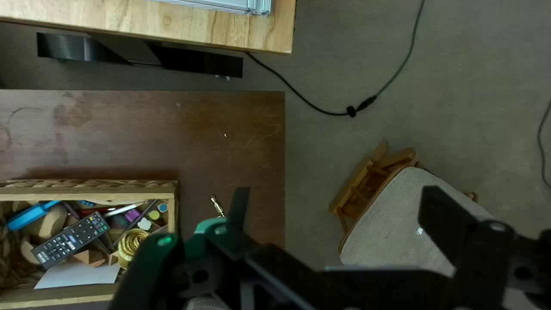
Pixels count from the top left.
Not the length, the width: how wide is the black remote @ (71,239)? The black remote @ (71,239): about 5.1 cm.
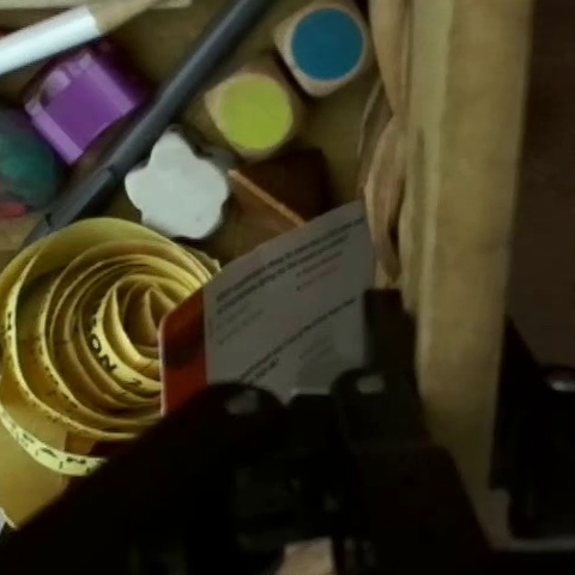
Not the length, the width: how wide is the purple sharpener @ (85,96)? The purple sharpener @ (85,96): about 2.9 cm.
